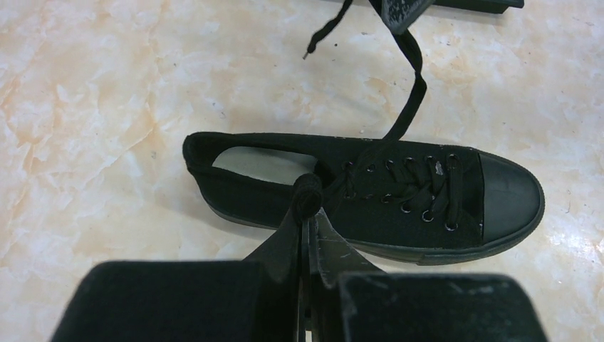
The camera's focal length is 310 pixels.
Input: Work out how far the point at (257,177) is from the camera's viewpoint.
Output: 9.9 inches.
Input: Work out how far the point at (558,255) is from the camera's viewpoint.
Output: 9.7 inches.
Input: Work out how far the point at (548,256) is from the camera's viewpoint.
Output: 9.7 inches.
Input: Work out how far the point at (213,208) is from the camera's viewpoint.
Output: 8.3 inches.
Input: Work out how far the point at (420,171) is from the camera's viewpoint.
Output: 8.2 inches.
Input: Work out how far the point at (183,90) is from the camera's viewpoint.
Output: 10.7 inches.
